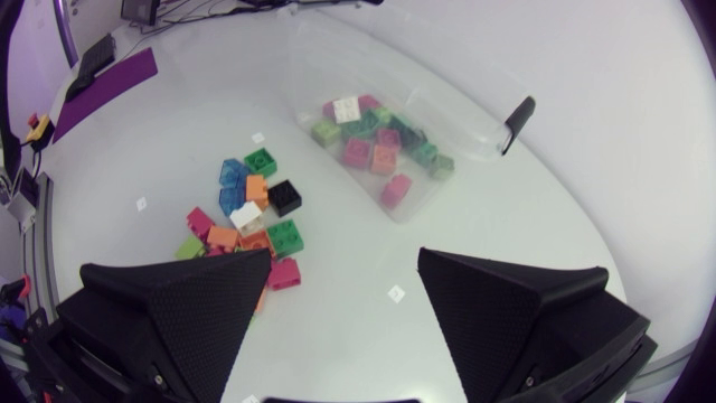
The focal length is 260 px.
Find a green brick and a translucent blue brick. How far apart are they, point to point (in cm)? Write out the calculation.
Green brick: at (284, 235), depth: about 25.9 cm
Translucent blue brick: at (232, 194), depth: about 26.7 cm
Gap across the image: about 7.7 cm
Depth gap = 26.7 - 25.9 = 0.8 cm
Straight-line distance = sqrt(gap across the image^2 + depth gap^2) = sqrt(7.7^2 + 0.8^2) = 7.7 cm
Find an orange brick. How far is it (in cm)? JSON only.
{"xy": [222, 240], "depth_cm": 23.2}
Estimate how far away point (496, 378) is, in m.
0.045
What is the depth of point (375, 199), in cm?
32.0
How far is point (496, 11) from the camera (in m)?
0.374
